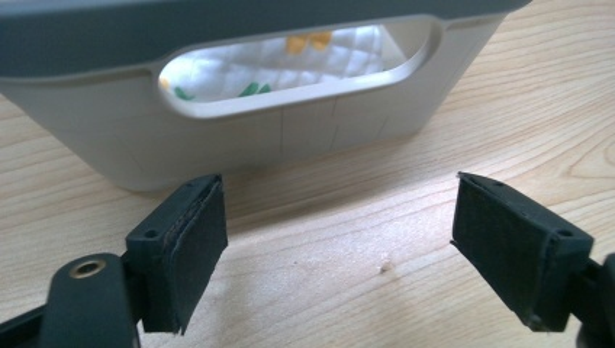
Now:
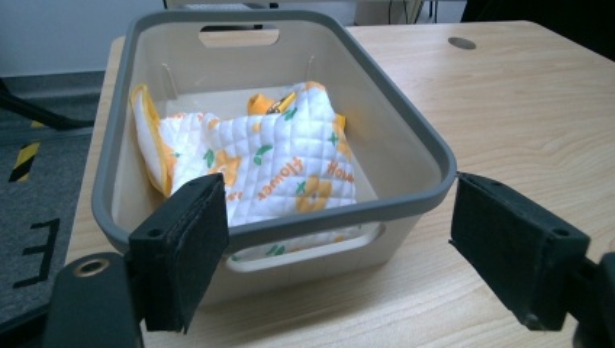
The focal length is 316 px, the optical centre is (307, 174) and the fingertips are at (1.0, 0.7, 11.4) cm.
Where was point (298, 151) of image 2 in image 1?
out of view
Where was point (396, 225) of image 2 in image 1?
[457, 40]
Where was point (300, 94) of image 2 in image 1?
out of view
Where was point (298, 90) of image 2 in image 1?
out of view
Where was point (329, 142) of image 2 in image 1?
out of view
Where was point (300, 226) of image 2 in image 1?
[294, 9]
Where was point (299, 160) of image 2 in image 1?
out of view
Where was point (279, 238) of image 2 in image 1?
[253, 33]
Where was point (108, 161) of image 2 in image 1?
out of view
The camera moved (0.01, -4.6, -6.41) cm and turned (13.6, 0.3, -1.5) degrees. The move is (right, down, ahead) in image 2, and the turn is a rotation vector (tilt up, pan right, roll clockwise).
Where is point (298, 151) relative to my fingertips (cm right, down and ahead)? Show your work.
Match in image 1: out of view, so can't triangulate
Depth ~ 18.2 cm
Right of the camera = (x - centre x) * depth / focal length = (298 - 307) * 18.2 / 316 = -0.5 cm
Down from the camera = (y - centre y) * depth / focal length = (151 - 174) * 18.2 / 316 = -1.3 cm
Offset = (right, down, depth) - fingertips = (-0.5, -1.3, 18.2) - (1.0, 0.7, 11.4) = (-1.5, -2.0, 6.8) cm
Would closing now pinch that exact spot? no
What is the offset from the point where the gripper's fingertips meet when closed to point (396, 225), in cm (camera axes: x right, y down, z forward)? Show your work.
Match in image 1: (457, 40)
Lens distortion: small
With the camera's turn undone = (457, 40) rotated by (-13.6, -0.3, 1.5) degrees = (448, 126)
Disparity in y = 126 - 225 = -99 px
Pixels from centre = 126 - 174 = -48 px
Depth = (focal length * move down - pixels from centre * move ahead) / disparity = (316 * (-4.6) - (-48) * (-6.41)) / (-99) = (-1453.6 - 307.68) / (-99) = -1761.28 / (-99) = 17.8 cm
Right of the camera = (x - centre x) * depth / focal length = (396 - 307) * 17.8 / 316 = 5.0 cm
Down from the camera = (y - centre y) * depth / focal length = (225 - 174) * 17.8 / 316 = 2.9 cm
Offset = (right, down, depth) - fingertips = (5.0, 2.9, 17.8) - (1.0, 0.7, 11.4) = (4.0, 2.2, 6.4) cm
Would closing now pinch that exact spot? no
